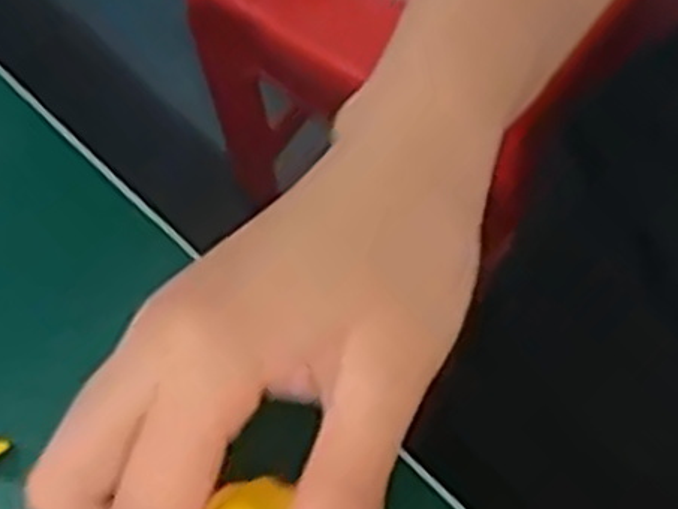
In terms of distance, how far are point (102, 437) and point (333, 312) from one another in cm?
5.9

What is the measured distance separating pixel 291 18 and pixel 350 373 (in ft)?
1.642

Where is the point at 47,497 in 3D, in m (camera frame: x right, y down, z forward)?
(-0.064, 0.053, 0.255)

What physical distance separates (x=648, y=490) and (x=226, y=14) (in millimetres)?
478

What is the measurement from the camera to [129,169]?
1.217 meters

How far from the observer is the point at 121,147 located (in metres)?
1.219

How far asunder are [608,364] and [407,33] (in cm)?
18.3

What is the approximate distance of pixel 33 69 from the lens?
4.026ft

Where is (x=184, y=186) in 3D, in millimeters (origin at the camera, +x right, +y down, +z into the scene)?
(-168, -77, 1229)

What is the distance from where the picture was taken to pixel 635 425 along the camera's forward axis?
42.2cm

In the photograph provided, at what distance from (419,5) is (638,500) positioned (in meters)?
0.216

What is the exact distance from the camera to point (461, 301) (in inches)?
10.14

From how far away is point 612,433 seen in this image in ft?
1.390

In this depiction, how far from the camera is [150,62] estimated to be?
4.079ft

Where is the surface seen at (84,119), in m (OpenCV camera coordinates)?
(-0.275, -0.150, 1.216)

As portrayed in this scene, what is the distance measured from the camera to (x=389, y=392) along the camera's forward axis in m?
0.246

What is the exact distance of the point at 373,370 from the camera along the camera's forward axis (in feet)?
0.800
